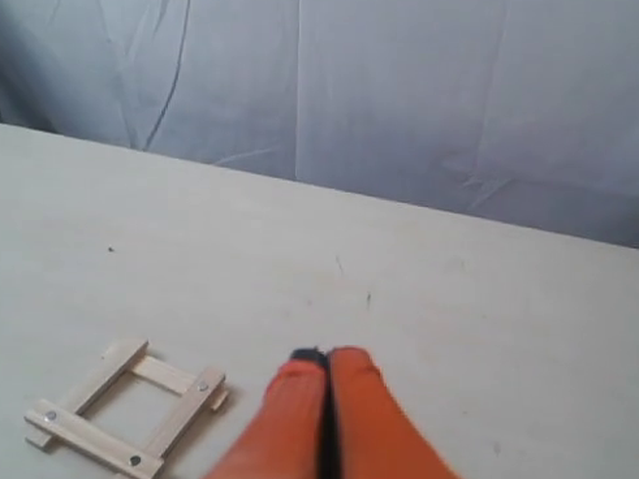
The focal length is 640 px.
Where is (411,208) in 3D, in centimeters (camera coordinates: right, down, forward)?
(11.1, -3.7, 76.3)

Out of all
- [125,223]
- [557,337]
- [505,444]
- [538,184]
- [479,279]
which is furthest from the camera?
[538,184]

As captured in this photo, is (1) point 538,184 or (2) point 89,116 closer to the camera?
(1) point 538,184

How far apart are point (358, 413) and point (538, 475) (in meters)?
0.43

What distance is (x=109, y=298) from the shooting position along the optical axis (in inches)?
23.57

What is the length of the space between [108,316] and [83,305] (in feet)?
0.10

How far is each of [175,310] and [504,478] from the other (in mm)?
312

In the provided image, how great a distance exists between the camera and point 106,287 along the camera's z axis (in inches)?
24.10

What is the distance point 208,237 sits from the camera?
2.257 ft

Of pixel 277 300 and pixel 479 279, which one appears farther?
pixel 479 279

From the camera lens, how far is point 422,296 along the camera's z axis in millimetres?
630

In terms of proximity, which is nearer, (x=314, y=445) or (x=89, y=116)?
(x=314, y=445)

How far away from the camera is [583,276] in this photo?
26.45 inches

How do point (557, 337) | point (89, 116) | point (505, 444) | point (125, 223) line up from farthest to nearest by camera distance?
1. point (89, 116)
2. point (125, 223)
3. point (557, 337)
4. point (505, 444)

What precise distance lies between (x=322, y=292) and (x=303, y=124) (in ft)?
1.11

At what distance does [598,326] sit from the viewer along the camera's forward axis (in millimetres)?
609

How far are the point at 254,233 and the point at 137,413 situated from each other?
255mm

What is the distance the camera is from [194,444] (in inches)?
18.76

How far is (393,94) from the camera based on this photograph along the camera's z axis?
81.6 cm

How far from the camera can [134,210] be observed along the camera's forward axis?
72.2 cm

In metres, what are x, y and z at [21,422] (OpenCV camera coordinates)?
(-0.219, 0.134, 0.484)

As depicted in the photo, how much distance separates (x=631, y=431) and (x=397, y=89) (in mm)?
479

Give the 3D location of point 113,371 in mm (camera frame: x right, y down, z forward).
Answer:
(-165, 106, 523)
